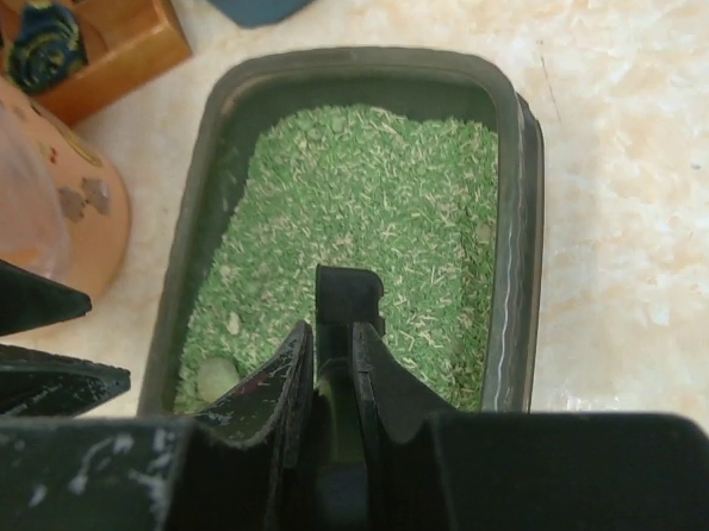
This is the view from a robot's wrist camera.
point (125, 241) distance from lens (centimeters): 44.2
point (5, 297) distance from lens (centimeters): 24.5
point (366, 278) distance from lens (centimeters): 18.3
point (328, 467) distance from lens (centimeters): 7.8
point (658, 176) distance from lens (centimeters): 35.9
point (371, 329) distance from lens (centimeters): 13.6
